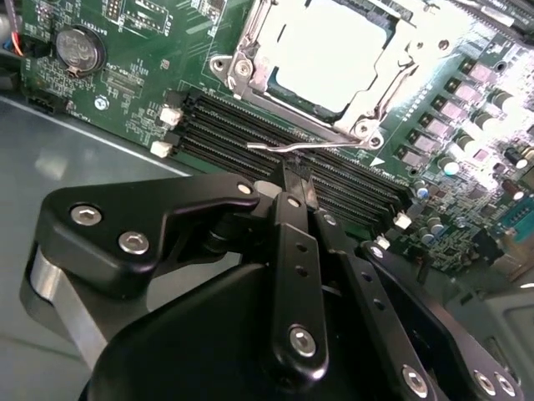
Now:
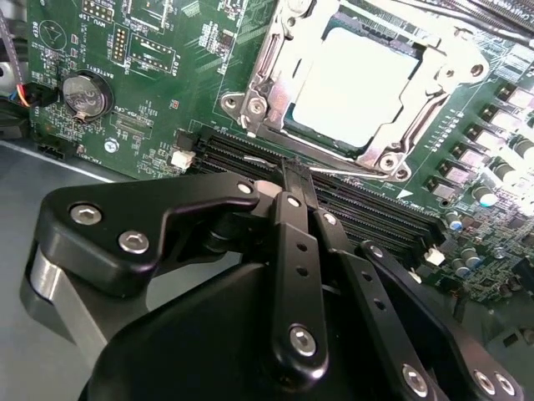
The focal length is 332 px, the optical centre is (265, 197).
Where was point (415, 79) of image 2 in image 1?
[389, 50]
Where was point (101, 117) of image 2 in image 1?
[92, 73]
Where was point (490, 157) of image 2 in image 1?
[453, 128]
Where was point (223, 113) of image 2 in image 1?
[211, 75]
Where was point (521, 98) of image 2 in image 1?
[482, 73]
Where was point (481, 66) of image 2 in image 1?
[447, 41]
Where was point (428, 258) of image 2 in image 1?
[396, 222]
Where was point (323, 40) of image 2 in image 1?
[306, 7]
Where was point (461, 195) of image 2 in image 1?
[428, 165]
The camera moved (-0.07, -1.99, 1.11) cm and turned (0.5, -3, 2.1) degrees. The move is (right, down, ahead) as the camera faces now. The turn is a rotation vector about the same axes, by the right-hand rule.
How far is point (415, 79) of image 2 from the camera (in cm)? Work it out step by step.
Same point in image 1: (389, 50)
Lens distortion: small
With the camera's turn undone = (389, 50) rotated by (-0.5, 3, -2.1) degrees = (403, 46)
Disparity in y = 46 - 79 = -33 px
Pixels from centre = 46 - 197 = -151 px
Depth = (focal length * move down - pixels from centre * move ahead) / disparity = (332 * (-1.99) - (-151) * 1.11) / (-33) = (-660.68 - (-167.61)) / (-33) = -493.07 / (-33) = 14.9 cm
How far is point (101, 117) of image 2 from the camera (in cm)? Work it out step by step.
Same point in image 1: (92, 73)
Lens distortion: small
With the camera's turn undone = (92, 73) rotated by (-0.5, 3, -2.1) degrees = (110, 85)
Disparity in y = 85 - 117 = -32 px
Pixels from centre = 85 - 197 = -112 px
Depth = (focal length * move down - pixels from centre * move ahead) / disparity = (332 * (-1.99) - (-112) * 1.11) / (-32) = (-660.68 - (-124.32)) / (-32) = -536.36 / (-32) = 16.8 cm
